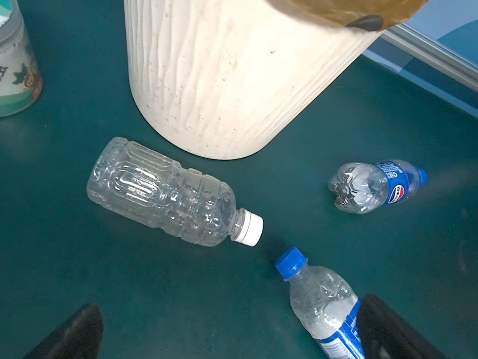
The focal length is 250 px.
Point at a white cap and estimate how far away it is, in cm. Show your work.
Position in the image: (252, 229)
Opposite edges: (244, 243), (253, 214)
Apparent size = sqrt((253 - 244)^2 + (243 - 214)^2) = 30 px
True size: about 2.7 cm
Distance from the camera = focal length * true size / apparent size = 250 * 2.7 / 30 = 22.5 cm
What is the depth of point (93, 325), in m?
0.09
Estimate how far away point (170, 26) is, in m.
0.18
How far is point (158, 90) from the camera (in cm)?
24.2
